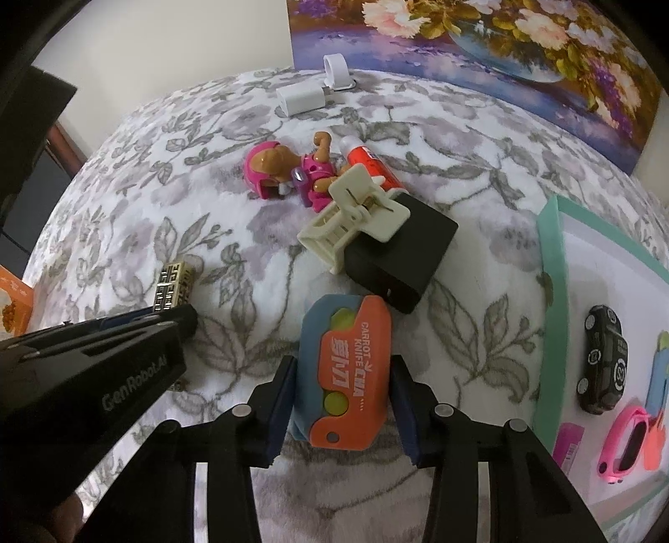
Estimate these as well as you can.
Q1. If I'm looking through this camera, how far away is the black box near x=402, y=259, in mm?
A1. 113

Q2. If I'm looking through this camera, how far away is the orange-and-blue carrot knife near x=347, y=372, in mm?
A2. 102

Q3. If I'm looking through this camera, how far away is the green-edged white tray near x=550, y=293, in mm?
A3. 118

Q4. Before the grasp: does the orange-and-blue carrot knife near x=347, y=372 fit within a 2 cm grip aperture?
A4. no

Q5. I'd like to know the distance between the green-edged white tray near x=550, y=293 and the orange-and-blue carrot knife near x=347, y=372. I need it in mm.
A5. 131

